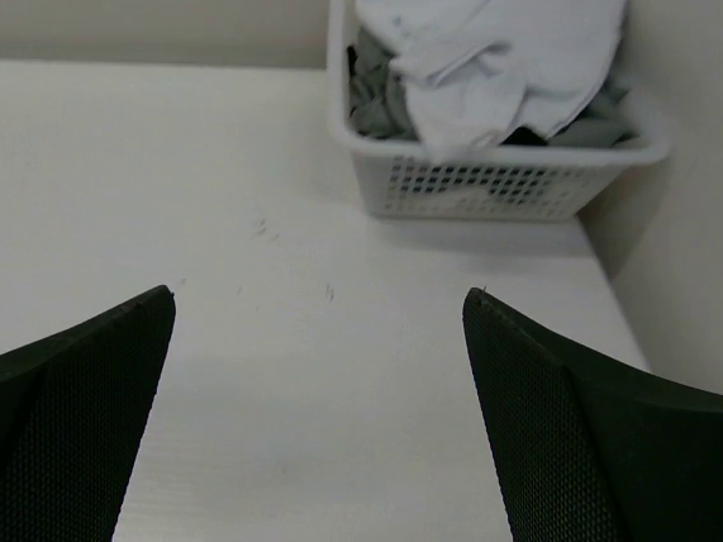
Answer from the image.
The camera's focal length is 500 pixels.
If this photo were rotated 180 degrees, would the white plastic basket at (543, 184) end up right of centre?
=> no
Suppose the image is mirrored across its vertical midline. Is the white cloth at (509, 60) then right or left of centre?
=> left
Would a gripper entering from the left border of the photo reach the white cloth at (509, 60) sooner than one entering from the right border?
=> no
